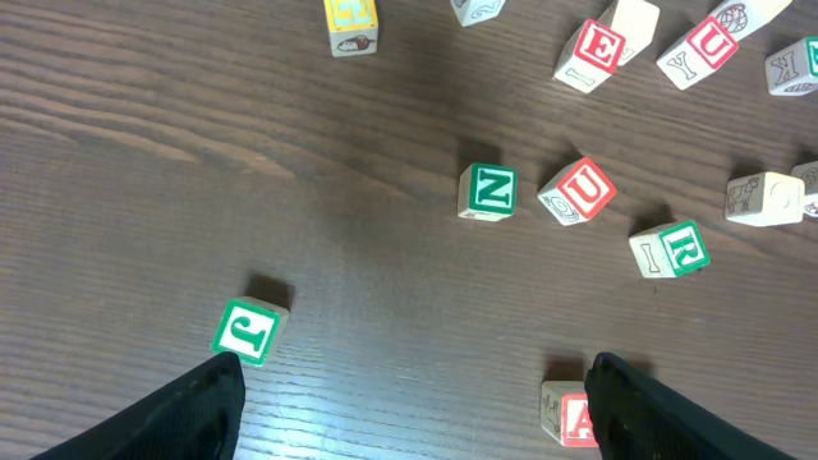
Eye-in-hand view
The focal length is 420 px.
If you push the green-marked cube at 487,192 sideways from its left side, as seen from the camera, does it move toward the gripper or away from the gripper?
Away from the gripper.
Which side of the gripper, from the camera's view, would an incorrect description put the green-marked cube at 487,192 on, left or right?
Left.
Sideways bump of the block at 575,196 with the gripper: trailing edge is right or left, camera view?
Left.
